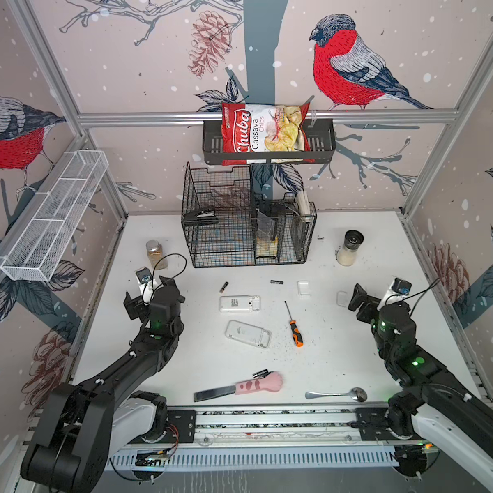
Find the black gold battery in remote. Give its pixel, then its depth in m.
(262, 374), 0.822 m
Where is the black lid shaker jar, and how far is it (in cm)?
(353, 239), 99.2 cm
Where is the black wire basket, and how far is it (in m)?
(221, 223), 0.887 m
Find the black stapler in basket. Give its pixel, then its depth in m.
(201, 217), 0.911 m
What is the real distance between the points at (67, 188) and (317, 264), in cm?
83.5
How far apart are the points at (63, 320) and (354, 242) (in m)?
0.940
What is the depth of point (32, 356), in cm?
77.7
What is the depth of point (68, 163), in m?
0.869
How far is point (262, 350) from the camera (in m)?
0.874
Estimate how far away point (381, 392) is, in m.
0.805
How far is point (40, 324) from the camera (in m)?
0.809
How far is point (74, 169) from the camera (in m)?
0.901
